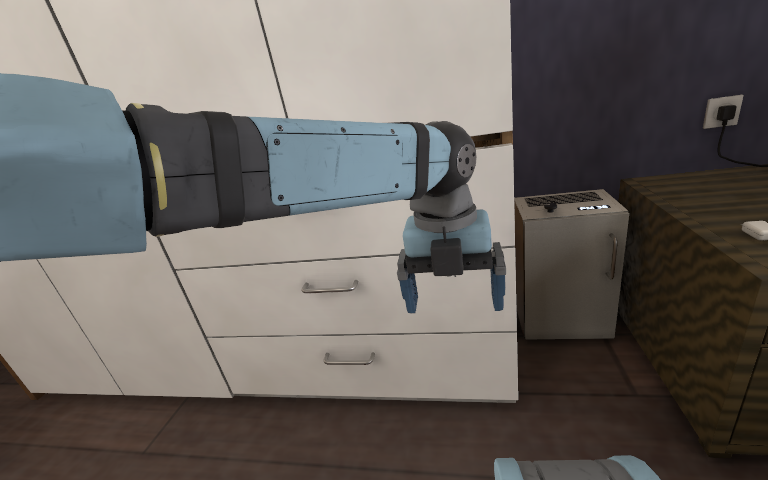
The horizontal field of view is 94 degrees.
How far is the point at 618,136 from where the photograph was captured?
1.140m

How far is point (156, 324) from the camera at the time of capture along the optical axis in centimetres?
98.6

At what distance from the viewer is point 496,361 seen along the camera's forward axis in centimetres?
84.0

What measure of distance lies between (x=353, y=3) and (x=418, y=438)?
0.955 m

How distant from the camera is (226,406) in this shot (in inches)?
44.38

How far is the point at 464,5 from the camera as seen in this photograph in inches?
21.69

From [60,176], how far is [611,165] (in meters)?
1.368

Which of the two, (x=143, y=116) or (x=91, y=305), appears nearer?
(x=143, y=116)

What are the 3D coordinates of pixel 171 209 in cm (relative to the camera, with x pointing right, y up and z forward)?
(-11.4, 1.6, 19.5)

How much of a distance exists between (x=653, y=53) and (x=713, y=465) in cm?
104.2

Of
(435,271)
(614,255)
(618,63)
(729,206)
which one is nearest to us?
(435,271)

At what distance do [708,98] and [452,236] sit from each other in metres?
1.171

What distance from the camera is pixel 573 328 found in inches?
43.76

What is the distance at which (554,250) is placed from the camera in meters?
1.012

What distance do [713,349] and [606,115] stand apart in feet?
2.388

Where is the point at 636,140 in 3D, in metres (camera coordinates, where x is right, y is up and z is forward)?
(0.792, 0.312, 1.136)

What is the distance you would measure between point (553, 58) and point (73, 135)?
1228 mm

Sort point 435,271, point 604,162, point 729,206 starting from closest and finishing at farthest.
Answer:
point 435,271 → point 729,206 → point 604,162

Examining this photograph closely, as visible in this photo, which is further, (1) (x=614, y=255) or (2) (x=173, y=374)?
(2) (x=173, y=374)

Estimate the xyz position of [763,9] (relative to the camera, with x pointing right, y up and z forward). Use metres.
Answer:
(0.996, 0.605, 0.951)

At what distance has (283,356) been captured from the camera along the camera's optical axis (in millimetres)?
955

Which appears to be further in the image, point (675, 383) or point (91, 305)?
point (91, 305)

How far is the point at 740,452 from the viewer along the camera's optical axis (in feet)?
2.414
